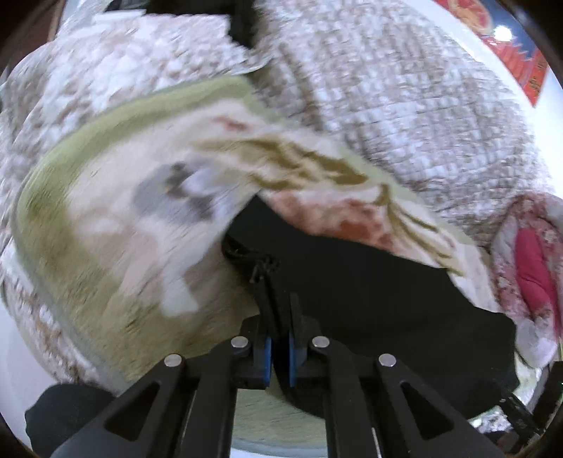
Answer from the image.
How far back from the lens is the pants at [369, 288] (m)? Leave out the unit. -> 0.184
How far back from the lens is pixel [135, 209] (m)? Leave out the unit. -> 0.146
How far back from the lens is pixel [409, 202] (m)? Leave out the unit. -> 0.382
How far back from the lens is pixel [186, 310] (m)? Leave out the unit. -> 0.124
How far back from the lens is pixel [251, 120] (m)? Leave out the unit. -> 0.318
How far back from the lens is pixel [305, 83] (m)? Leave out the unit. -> 0.364
